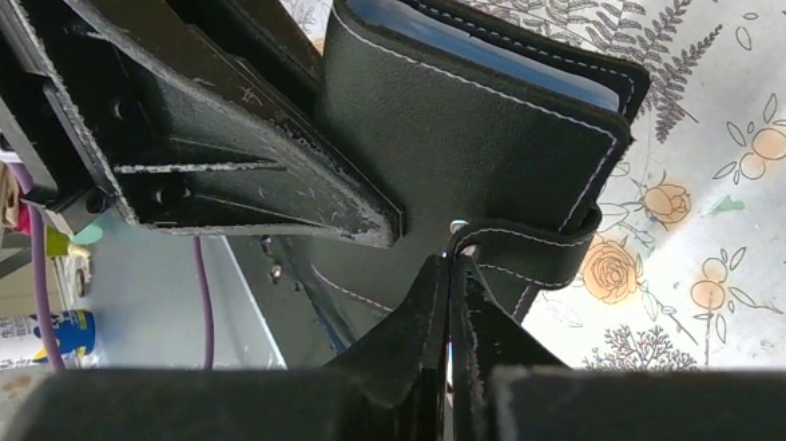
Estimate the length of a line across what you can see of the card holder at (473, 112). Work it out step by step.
True span ≈ 7.2 cm
Edge pixels: (328, 137), (592, 231)
Span in pixels = √((592 - 328)² + (231 - 137)²) = 280 px
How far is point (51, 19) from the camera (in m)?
0.135
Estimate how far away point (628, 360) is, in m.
0.245
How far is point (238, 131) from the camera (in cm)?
15.2
